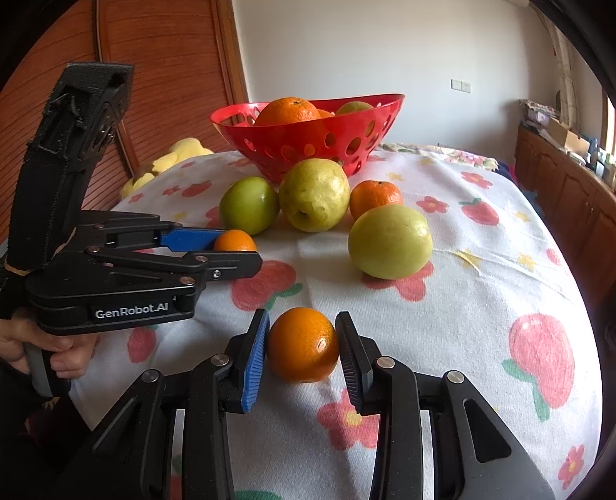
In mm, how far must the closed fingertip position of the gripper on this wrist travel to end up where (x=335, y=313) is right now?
22

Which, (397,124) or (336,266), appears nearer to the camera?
(336,266)

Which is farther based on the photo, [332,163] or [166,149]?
[166,149]

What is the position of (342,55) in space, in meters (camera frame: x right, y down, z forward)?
(0.334, -1.627, 1.407)

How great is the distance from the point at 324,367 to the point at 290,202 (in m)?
0.117

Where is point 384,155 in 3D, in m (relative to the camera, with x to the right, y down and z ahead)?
(0.127, -0.153, 0.328)

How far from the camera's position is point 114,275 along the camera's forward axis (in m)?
0.078

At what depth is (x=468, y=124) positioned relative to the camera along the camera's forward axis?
1374 mm

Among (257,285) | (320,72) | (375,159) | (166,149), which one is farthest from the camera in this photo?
(320,72)

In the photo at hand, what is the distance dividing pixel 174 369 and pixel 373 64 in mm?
2134

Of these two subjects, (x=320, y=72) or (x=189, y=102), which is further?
(x=320, y=72)

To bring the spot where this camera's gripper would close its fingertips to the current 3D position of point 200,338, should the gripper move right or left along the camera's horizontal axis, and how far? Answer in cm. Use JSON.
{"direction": "left", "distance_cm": 6.5}

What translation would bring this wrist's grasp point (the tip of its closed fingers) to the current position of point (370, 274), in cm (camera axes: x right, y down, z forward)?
(4.3, -2.4, 2.0)

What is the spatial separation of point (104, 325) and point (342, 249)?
0.538 ft

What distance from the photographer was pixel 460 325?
0.119m

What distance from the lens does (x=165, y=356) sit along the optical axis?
0.124m

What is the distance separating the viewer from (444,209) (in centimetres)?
21.0

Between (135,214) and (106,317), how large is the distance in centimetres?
11.7

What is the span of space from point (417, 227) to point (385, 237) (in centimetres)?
2.1

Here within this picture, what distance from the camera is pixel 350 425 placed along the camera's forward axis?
88 mm

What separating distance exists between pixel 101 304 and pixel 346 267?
0.150 metres

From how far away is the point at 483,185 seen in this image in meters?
0.246

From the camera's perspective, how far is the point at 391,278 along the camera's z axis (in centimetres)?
14.3

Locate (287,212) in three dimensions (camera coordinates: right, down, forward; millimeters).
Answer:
(-11, -32, 177)

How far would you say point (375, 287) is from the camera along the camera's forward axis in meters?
0.151

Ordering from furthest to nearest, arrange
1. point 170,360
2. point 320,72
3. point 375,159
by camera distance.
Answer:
1. point 320,72
2. point 375,159
3. point 170,360

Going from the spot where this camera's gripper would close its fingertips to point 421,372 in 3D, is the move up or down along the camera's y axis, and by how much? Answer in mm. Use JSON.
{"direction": "down", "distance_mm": 26}
